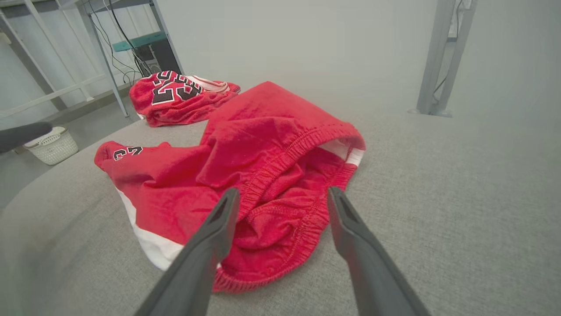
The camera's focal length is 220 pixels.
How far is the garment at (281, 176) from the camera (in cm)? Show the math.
Actual size ≈ 22.9 cm
Edges: (135, 232), (364, 145)
Apparent size = sqrt((364 - 135)^2 + (232 - 145)^2) = 245 px
Distance from the camera = focal length * actual size / apparent size = 220 * 22.9 / 245 = 20.6 cm
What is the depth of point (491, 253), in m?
0.142
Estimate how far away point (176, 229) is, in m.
0.176
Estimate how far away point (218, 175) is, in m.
0.203
